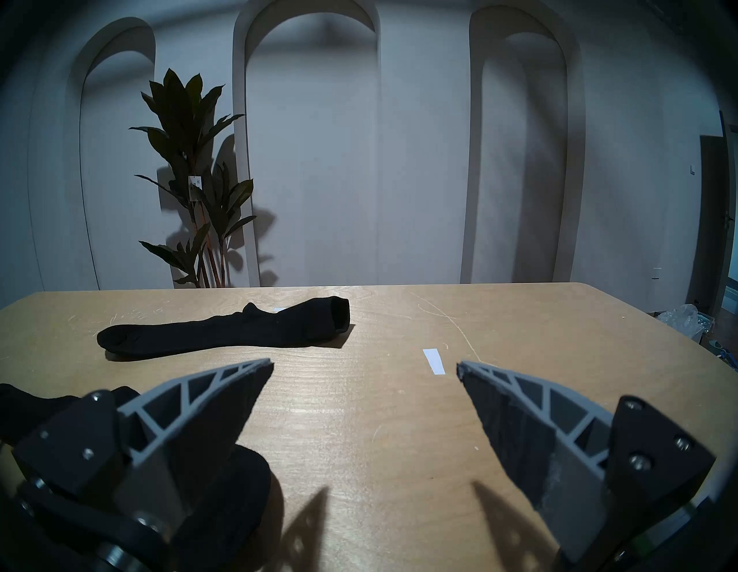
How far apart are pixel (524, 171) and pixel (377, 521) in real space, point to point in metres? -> Around 2.097 m
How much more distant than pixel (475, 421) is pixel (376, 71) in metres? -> Around 1.331 m
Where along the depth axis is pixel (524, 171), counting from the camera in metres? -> Around 1.728 m
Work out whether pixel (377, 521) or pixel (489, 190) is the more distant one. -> Pixel (489, 190)
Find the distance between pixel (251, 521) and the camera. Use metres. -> Around 0.109 m
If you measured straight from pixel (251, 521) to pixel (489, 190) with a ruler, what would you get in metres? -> Around 1.993 m
